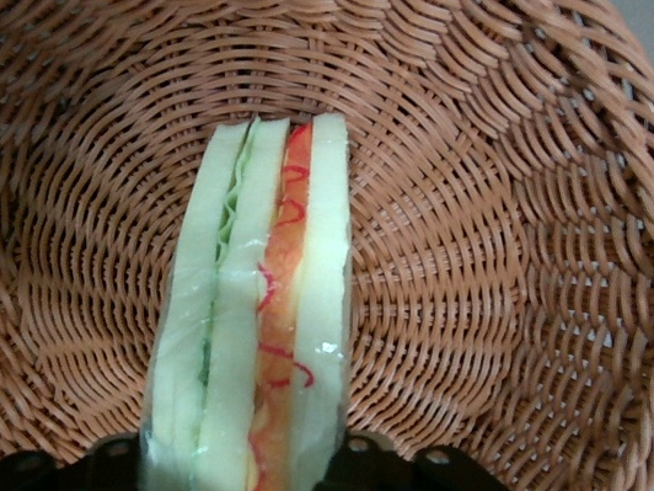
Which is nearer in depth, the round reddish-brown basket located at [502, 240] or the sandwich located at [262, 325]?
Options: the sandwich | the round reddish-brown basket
the sandwich
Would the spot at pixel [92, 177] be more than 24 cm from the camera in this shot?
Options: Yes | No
No
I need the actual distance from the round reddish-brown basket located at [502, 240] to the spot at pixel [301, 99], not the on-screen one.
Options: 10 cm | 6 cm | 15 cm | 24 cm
10 cm
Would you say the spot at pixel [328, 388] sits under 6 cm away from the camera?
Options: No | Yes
No
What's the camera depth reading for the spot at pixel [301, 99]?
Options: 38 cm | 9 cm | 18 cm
18 cm
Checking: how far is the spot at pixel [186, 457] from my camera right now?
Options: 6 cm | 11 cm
11 cm
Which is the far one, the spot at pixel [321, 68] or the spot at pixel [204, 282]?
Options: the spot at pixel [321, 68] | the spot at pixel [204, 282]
the spot at pixel [321, 68]
